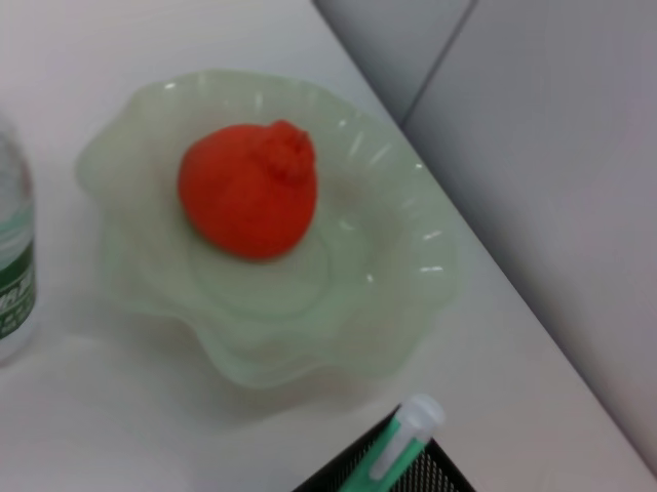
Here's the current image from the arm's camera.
By my estimate, the surface at (495,292) is 44 cm from the camera.
The surface at (192,80) is at a depth of 37 cm.
Of the surface at (30,373) and the surface at (455,309), nearest the camera position is the surface at (30,373).
The distance separating the surface at (495,292) and the surface at (455,309) is roughly 4 cm.
In this image, the depth of the surface at (1,365) is roughly 30 cm.
By my estimate, the surface at (400,103) is 54 cm from the camera.
In camera coordinates, the surface at (151,249) has a depth of 35 cm.
